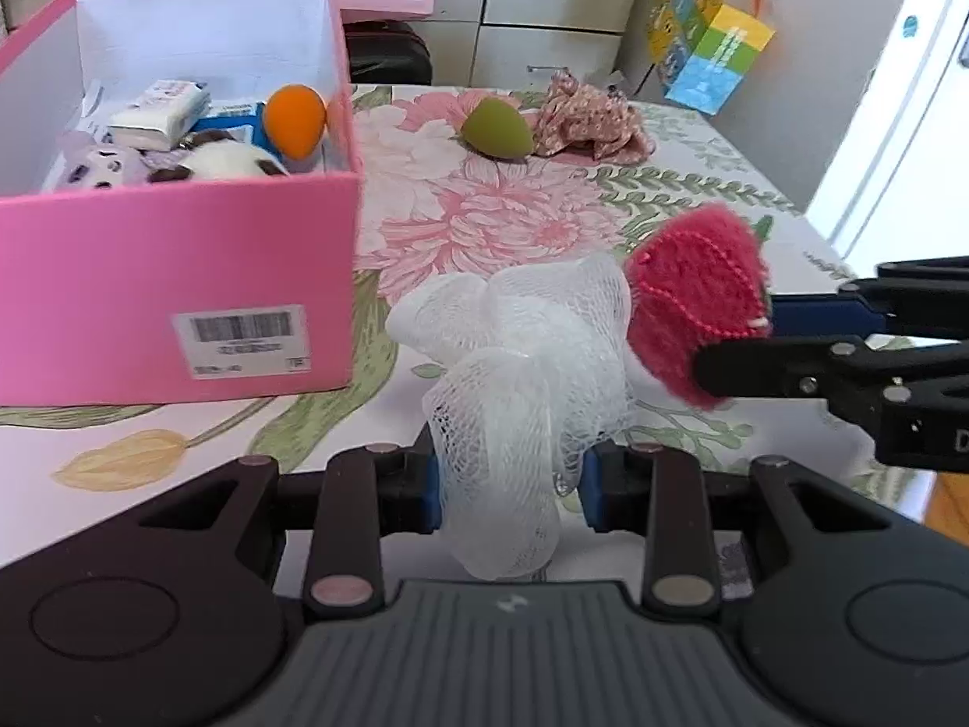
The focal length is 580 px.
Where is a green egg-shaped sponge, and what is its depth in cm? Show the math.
Pixel: (495, 127)
Opposite edges: (472, 112), (529, 154)
Apparent size = √((529 − 472)² + (154 − 112)²) = 71 px
Actual size ≈ 5.1 cm
Depth = focal length × actual size / apparent size = 580 × 5.1 / 71 = 41.7 cm
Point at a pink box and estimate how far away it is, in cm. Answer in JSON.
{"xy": [75, 289], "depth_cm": 16.2}
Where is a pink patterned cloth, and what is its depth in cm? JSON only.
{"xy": [578, 112], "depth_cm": 41.2}
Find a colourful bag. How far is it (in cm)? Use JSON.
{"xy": [703, 42], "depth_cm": 82.2}
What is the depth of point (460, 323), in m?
0.148
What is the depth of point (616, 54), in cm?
127.7
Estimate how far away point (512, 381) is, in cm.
12.8
